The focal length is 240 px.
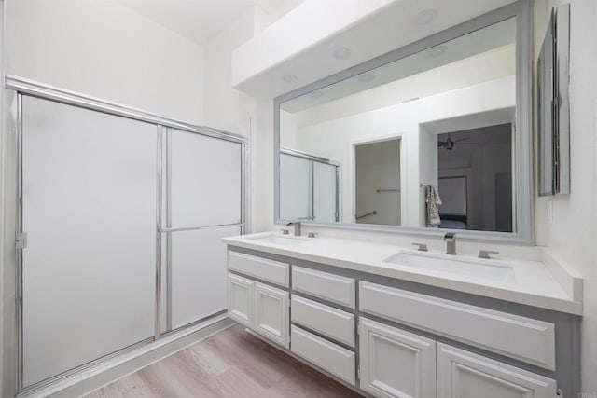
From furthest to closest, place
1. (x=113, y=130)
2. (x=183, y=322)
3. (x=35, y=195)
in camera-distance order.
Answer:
(x=183, y=322), (x=113, y=130), (x=35, y=195)

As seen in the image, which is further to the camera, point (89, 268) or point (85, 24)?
point (85, 24)

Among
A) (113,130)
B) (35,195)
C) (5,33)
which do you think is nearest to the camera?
(5,33)

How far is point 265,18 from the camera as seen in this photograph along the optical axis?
2348 millimetres

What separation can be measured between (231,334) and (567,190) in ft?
7.51

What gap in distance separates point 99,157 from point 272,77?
1351mm

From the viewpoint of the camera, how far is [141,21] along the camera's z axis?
2342mm

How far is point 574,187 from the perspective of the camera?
0.79m

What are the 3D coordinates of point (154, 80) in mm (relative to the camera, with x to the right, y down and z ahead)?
(-1491, -1225, 2473)

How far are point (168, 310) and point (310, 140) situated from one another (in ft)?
5.93

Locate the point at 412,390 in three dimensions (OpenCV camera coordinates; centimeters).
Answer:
(49, 83, 103)

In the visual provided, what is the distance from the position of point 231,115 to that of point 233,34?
81cm

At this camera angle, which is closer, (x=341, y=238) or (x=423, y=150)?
(x=423, y=150)

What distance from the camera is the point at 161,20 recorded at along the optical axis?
7.89 ft

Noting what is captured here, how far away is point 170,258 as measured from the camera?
1.88 metres

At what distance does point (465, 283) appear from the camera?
89 centimetres

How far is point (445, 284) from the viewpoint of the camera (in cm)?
94

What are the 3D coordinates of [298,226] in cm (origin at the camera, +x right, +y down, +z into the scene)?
(0, 23, 205)

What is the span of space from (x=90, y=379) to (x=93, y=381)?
3 centimetres

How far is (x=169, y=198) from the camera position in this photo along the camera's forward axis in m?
1.88

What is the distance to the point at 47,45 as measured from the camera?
184 centimetres

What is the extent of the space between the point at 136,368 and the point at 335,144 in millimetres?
2144

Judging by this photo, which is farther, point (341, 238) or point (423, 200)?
point (341, 238)
